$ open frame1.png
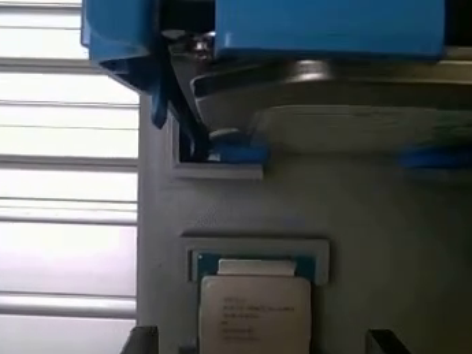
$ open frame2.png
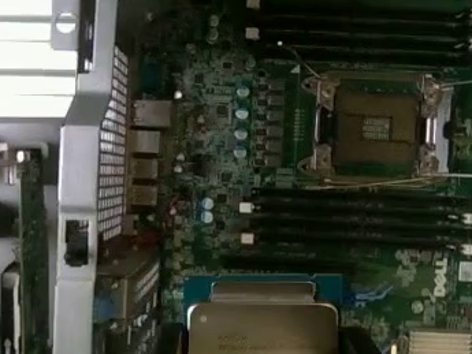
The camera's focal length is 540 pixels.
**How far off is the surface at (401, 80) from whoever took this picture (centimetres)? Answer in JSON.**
{"result_cm": 37.3}

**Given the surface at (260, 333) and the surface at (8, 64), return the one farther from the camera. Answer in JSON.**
{"result": "surface at (8, 64)"}

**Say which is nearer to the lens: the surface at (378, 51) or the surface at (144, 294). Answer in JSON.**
{"result": "surface at (144, 294)"}

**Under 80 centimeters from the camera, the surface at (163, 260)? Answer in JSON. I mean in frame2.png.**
{"result": true}

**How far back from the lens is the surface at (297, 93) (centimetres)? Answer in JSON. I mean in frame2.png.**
{"result_cm": 37.5}

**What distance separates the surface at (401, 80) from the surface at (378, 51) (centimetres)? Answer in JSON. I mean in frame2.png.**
{"result_cm": 2.5}

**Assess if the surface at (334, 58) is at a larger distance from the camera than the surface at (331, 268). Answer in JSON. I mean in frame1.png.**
{"result": false}

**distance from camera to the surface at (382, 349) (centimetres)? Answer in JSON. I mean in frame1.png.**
{"result_cm": 12.9}

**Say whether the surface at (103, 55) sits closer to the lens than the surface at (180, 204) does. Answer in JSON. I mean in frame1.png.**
{"result": true}

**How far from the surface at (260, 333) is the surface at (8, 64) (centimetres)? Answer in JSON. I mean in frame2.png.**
{"result_cm": 34.0}

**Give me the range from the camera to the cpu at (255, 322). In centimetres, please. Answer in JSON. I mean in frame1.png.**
{"result_cm": 20.3}

